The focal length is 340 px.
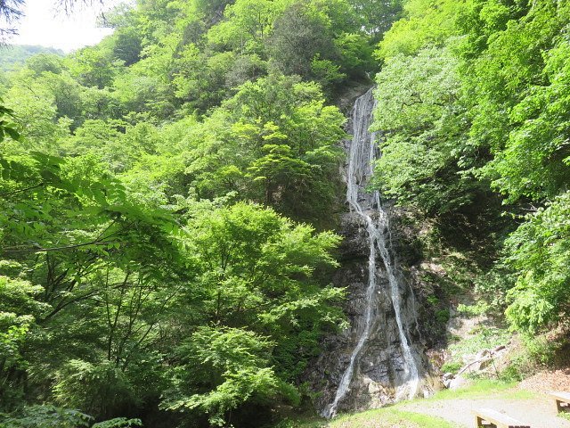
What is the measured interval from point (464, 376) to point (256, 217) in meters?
7.46

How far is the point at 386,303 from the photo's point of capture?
13.1 m

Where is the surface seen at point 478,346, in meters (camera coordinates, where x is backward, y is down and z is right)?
(-9.75, 3.80, 5.57)

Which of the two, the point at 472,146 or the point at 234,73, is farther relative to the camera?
the point at 234,73

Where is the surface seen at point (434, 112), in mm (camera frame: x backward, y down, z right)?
(-14023, -4179, 6167)

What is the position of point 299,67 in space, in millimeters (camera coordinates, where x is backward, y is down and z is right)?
(-23391, -10102, 1013)

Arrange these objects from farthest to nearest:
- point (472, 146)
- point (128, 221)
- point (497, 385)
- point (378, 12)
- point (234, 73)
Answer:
point (378, 12) → point (234, 73) → point (472, 146) → point (497, 385) → point (128, 221)

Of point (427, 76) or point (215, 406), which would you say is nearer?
point (215, 406)

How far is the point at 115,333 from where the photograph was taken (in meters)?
8.44

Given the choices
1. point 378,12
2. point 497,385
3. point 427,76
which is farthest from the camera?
point 378,12

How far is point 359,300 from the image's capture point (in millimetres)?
13406

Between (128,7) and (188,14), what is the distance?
960 centimetres

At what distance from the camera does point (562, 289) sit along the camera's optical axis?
24.7ft

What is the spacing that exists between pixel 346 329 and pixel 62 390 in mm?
8795

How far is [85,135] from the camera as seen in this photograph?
1816 cm

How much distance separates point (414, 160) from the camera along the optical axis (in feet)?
47.0

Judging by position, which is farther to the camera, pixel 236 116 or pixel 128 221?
pixel 236 116

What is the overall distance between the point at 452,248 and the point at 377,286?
3.99m

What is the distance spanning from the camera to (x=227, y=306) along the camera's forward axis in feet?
29.6

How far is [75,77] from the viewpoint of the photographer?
3195 cm

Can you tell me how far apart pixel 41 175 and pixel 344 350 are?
11.7m

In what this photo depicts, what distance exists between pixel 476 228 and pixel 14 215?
16.6 m

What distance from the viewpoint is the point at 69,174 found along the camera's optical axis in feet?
25.6
